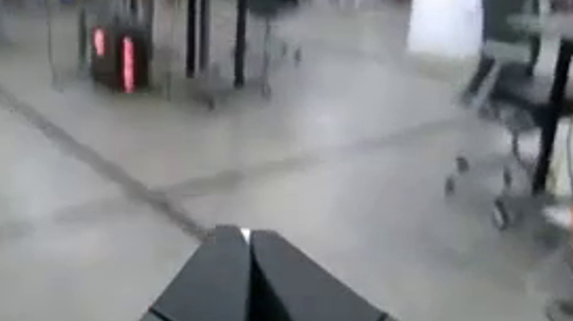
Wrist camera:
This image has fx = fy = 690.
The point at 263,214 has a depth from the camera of 346 centimeters.
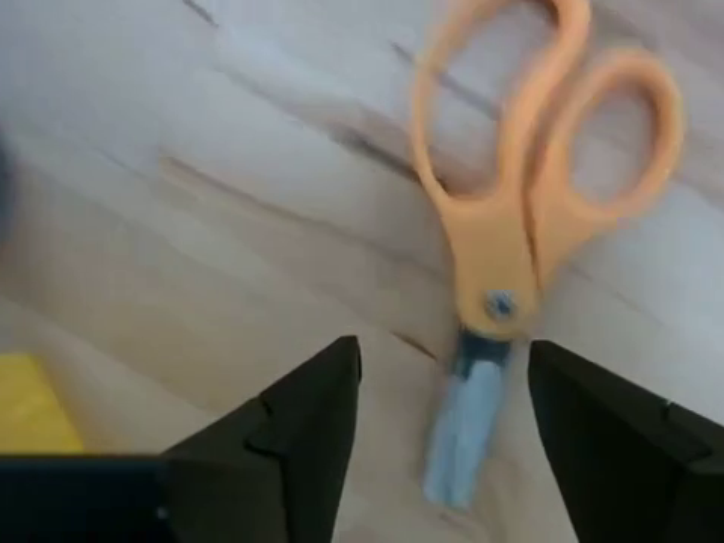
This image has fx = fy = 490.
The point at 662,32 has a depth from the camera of 10 centimeters.
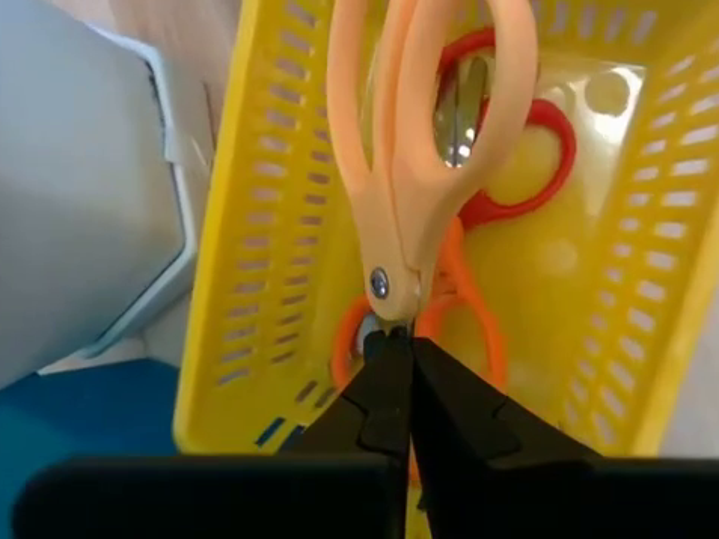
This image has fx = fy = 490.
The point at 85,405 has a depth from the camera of 15 centimeters.
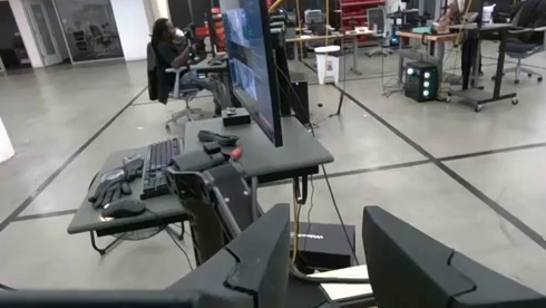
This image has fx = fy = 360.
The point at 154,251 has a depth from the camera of 236 centimeters.
